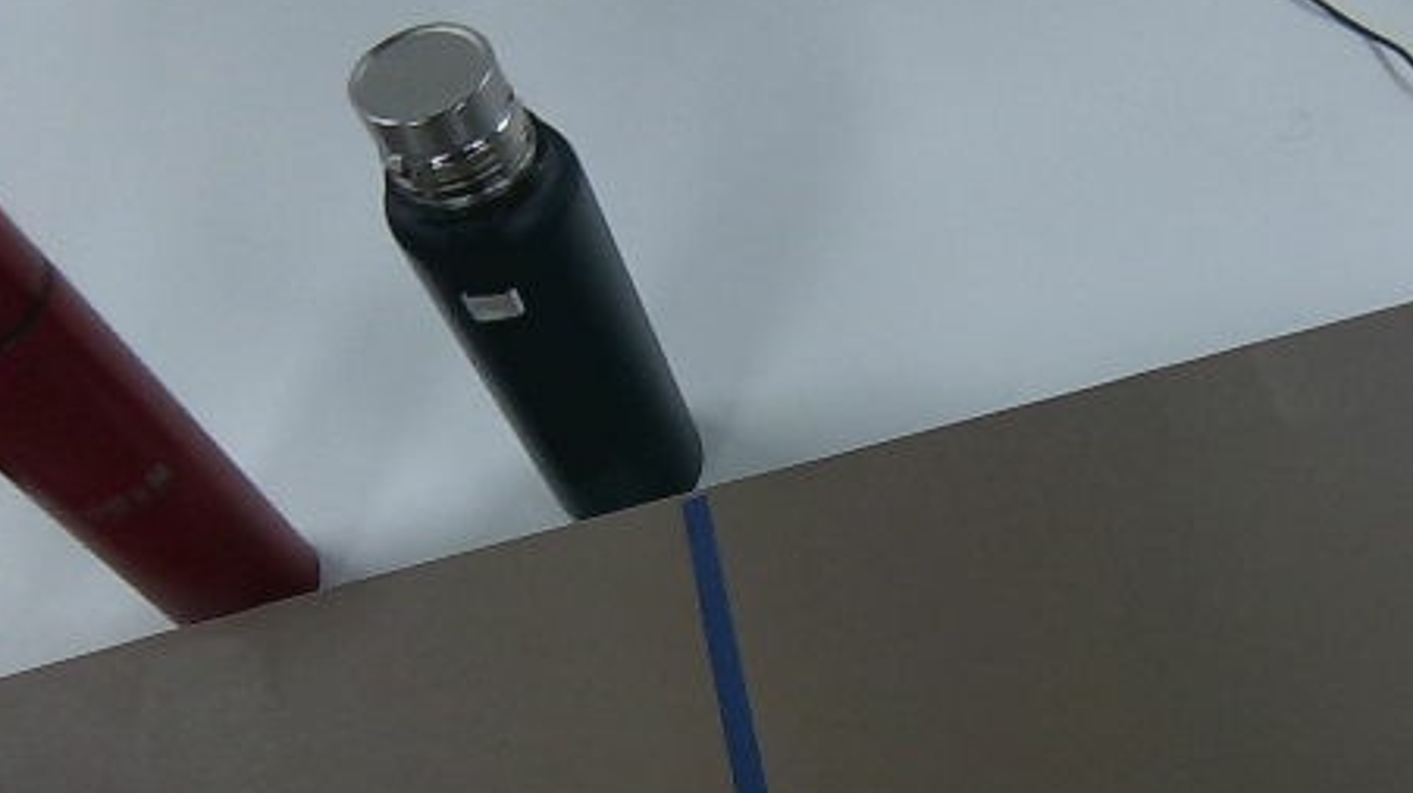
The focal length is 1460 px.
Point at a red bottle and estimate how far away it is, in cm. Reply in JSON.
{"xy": [86, 456], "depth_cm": 45.2}
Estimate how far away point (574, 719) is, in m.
0.458
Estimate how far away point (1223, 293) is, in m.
0.563
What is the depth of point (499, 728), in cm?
46.0
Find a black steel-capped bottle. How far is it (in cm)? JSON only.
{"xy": [527, 286], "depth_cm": 46.1}
